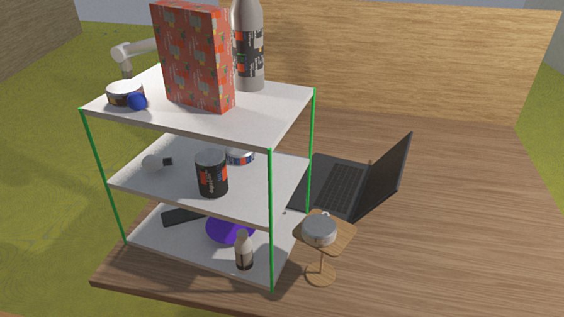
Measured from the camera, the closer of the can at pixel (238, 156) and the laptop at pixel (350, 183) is the can.
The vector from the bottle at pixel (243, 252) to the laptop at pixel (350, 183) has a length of 53.4 cm.
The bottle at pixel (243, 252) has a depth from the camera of 96.0 cm.
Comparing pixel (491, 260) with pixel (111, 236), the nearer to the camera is pixel (491, 260).
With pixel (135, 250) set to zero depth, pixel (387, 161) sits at 18.5 cm.
